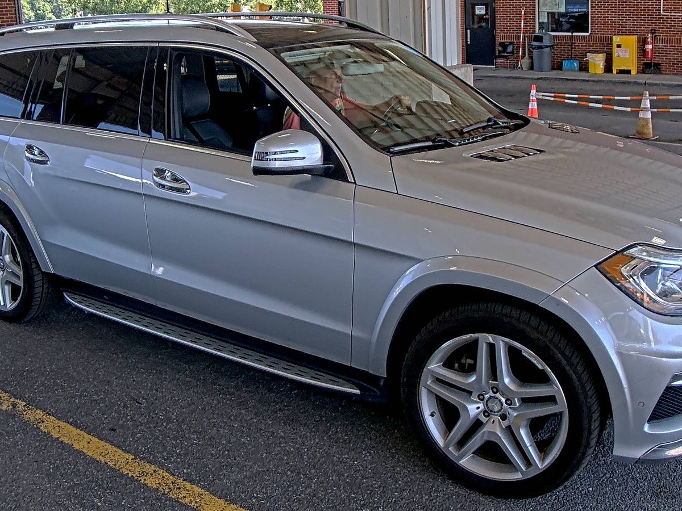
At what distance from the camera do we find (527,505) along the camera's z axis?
3383 millimetres

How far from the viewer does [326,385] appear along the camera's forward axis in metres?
3.77

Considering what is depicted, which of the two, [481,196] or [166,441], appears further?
[166,441]

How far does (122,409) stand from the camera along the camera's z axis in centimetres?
436

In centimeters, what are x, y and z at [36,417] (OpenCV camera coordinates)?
(-160, 85, 430)

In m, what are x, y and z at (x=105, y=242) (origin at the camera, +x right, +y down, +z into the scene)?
(-1.34, -0.08, 4.67)

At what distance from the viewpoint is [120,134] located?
454cm

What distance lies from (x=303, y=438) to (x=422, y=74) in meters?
2.15

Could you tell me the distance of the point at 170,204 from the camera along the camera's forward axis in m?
4.24

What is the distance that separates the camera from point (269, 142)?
3543 mm

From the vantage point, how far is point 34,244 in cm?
510

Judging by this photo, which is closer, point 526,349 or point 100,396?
point 526,349

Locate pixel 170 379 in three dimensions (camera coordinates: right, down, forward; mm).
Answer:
(-976, 712, 4692)

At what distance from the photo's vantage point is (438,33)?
14066 mm

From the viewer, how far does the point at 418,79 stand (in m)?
4.57

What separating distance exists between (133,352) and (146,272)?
843mm

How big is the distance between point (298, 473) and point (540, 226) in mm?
1557

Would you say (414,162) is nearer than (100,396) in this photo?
Yes

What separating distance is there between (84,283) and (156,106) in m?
1.24

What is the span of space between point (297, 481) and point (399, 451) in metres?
0.52

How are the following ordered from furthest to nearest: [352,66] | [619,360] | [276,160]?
[352,66] → [276,160] → [619,360]

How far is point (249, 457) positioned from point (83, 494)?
746 mm

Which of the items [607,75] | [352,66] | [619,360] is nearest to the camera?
[619,360]
